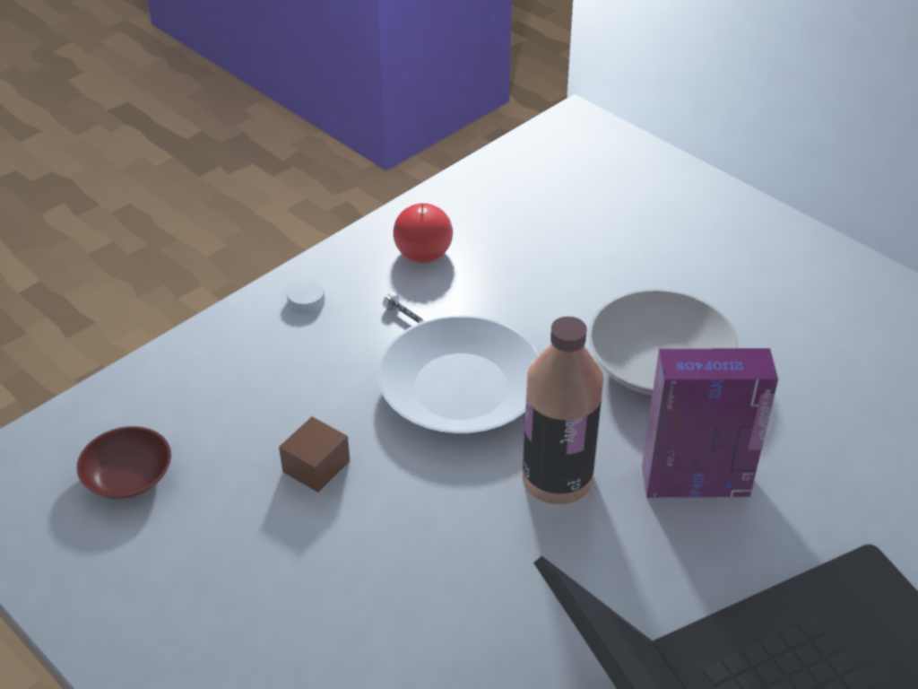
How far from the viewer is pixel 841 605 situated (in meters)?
1.078

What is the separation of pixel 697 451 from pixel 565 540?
14.2 centimetres

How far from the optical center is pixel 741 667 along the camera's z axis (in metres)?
1.034

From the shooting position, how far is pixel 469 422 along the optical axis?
1237 mm

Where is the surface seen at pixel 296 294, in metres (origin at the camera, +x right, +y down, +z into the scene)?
(-0.172, -0.053, 1.359)

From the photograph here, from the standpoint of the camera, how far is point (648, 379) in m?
1.282

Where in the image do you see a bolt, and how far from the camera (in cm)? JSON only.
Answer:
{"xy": [394, 303], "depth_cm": 135.3}

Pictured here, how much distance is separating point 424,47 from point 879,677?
5.740 ft

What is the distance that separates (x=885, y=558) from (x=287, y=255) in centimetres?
152.4

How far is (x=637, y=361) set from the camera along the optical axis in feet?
4.271

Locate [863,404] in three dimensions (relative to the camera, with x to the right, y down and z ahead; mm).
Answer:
(399, 59, 1263)

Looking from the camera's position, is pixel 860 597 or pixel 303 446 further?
pixel 303 446

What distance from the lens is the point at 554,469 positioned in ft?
3.740

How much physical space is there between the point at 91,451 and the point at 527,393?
41.6 centimetres

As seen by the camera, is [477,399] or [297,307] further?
[297,307]

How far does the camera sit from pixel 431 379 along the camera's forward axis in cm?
128.3

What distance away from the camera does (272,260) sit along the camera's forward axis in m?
2.411

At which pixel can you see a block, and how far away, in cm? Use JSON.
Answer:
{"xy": [315, 454], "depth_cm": 117.0}
